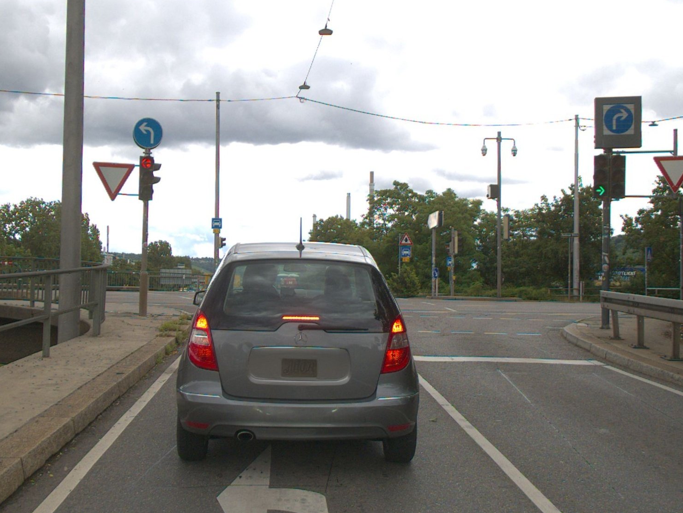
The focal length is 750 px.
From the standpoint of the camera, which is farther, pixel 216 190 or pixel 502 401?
pixel 216 190

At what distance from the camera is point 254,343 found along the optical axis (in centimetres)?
503

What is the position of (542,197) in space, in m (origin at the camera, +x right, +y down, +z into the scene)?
(13.68, -3.88, 51.54)

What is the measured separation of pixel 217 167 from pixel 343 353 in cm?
4198

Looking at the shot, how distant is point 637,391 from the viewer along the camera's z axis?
888 cm

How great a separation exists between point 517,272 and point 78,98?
43044 mm

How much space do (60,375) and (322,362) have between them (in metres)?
3.91

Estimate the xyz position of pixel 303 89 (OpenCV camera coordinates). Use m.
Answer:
(-1.70, -7.05, 32.94)

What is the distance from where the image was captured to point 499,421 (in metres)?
7.07

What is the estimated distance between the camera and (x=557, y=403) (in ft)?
26.2

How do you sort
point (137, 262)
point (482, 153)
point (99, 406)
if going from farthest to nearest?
point (137, 262), point (482, 153), point (99, 406)

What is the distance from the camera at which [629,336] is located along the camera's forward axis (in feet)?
45.2

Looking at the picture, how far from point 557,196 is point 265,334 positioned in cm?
4948

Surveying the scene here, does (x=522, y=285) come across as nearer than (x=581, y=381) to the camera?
No

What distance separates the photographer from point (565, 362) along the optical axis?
37.0 ft

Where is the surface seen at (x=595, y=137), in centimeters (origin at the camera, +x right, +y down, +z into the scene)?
(528, -237, 1575)

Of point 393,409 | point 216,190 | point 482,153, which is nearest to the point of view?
point 393,409

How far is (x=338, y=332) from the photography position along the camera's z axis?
199 inches

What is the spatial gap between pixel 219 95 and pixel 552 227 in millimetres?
24173

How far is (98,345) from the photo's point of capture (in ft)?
33.5

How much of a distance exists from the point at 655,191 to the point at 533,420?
44.5 meters

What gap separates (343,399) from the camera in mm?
5061
